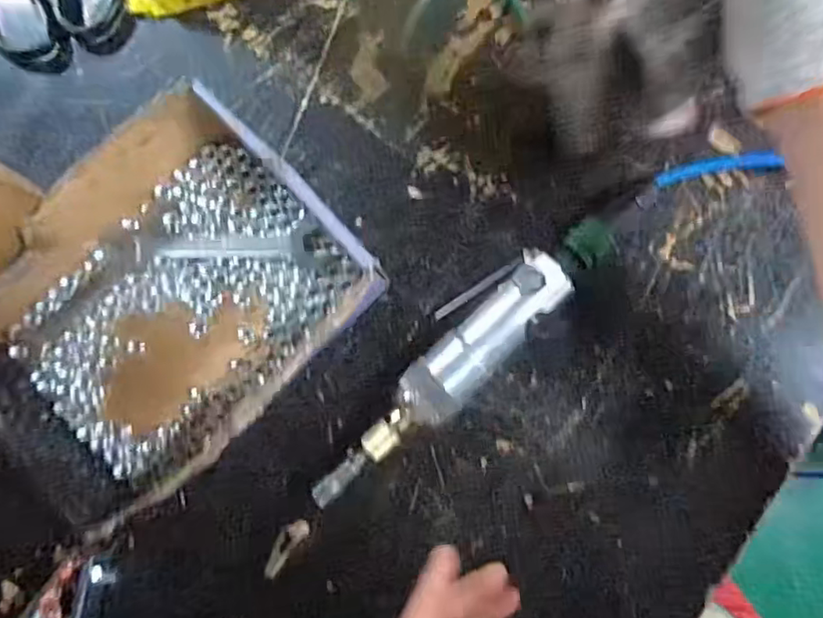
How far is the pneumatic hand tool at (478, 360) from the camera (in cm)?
41.0
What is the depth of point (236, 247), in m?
0.427
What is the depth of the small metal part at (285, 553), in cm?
42.6
